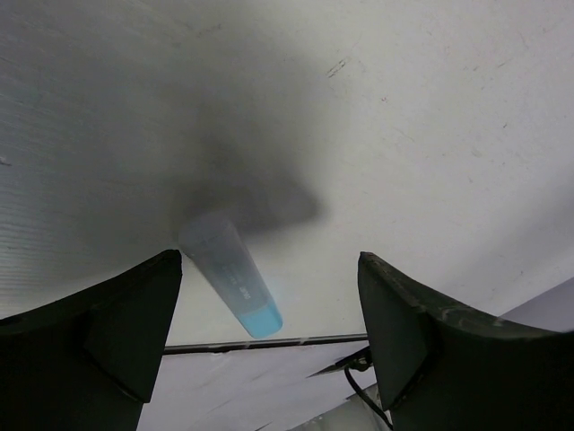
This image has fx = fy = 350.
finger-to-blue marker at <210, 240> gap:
1.0 inches.
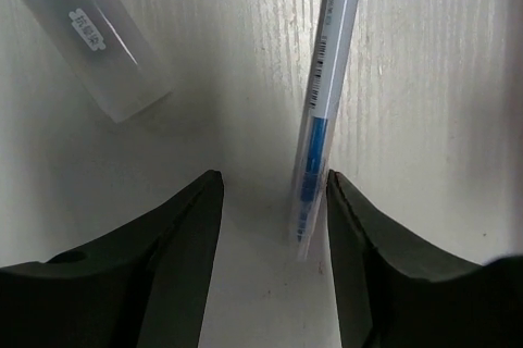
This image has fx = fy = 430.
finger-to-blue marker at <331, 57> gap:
1.9 inches.
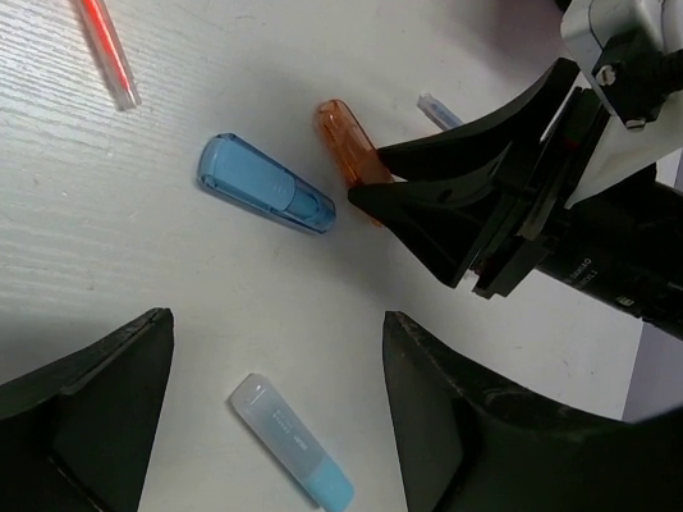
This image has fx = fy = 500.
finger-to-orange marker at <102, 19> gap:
5.5 inches.
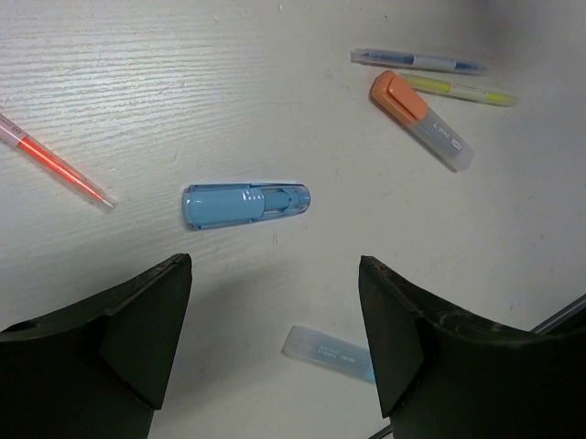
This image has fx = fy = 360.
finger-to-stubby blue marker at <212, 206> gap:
3.1 inches.
